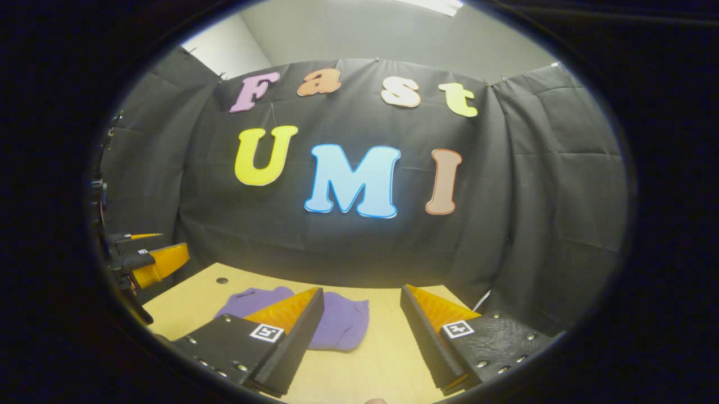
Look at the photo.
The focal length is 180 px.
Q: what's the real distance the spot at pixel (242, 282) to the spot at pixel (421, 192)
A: 816 millimetres
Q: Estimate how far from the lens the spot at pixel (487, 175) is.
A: Approximately 661 millimetres.
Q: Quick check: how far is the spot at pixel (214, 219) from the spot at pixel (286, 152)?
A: approx 503 millimetres
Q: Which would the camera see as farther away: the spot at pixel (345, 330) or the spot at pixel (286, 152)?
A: The spot at pixel (286, 152) is the more distant one.
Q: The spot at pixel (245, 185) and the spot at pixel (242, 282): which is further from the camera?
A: The spot at pixel (245, 185), I'd say.
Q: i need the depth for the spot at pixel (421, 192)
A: Roughly 662 millimetres.
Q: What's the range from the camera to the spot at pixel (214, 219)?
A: Estimated at 640 millimetres.
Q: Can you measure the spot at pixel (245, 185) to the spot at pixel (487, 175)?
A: About 1076 millimetres apart.
